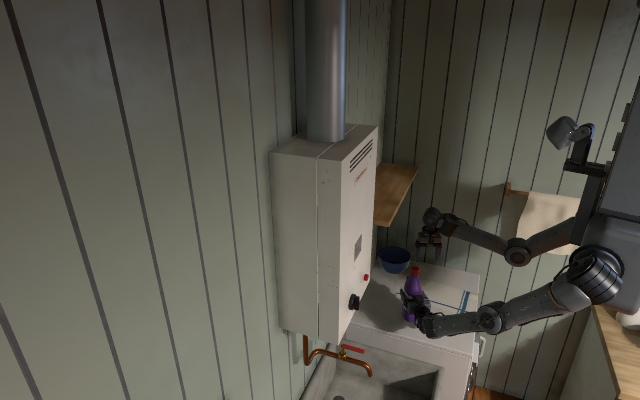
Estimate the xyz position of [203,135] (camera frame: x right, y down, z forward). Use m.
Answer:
(-0.212, -0.118, 0.739)

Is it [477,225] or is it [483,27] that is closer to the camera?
[483,27]

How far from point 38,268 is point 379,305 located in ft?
5.363

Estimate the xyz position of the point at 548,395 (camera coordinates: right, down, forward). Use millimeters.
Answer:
(1333, 1141, 2363)

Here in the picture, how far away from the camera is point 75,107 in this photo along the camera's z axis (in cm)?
49.9

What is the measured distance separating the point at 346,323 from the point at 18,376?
84.2cm

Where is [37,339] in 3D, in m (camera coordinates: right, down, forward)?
(-0.349, 0.172, 0.501)

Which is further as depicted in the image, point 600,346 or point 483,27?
point 600,346

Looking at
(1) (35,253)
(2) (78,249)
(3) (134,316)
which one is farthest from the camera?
(3) (134,316)

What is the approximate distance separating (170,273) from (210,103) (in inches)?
12.37

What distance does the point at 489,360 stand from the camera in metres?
2.421

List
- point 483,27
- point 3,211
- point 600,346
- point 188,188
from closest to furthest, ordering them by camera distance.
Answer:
point 3,211
point 188,188
point 483,27
point 600,346

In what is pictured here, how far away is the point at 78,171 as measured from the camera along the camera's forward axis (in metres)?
0.517

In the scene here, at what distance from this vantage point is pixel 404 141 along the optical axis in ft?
6.813

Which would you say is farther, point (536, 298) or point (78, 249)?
point (536, 298)

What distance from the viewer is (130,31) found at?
1.826 feet

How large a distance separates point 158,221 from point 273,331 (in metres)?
0.632

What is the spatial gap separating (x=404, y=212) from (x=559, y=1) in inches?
46.03

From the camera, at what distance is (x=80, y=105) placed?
19.88 inches

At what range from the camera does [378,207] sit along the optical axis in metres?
1.656

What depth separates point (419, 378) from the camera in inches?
64.89

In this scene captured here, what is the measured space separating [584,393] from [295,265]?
70.05 inches

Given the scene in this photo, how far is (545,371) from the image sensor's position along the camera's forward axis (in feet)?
7.567
